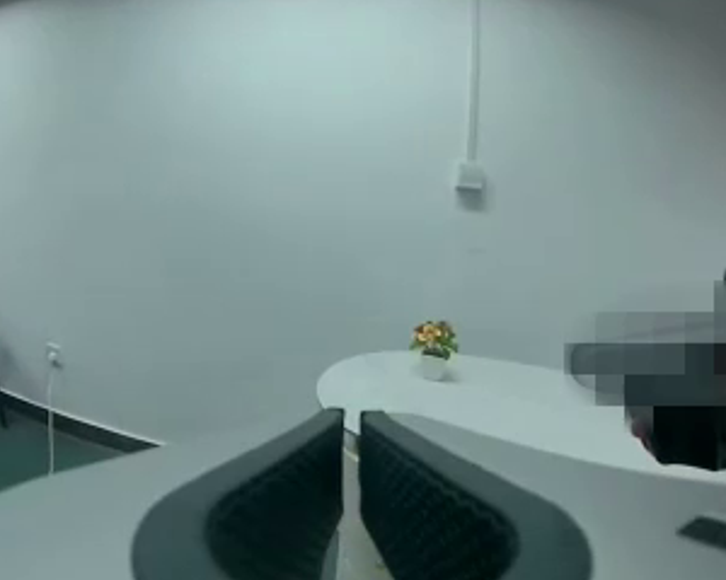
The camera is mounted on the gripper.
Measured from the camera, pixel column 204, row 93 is 4 feet away.
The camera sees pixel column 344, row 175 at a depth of 4 feet.
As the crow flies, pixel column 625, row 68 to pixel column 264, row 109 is 5 feet.
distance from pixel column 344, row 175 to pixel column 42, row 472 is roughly 6 feet
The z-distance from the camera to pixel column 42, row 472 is 4 feet.
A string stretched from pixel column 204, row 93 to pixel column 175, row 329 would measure 3 feet.
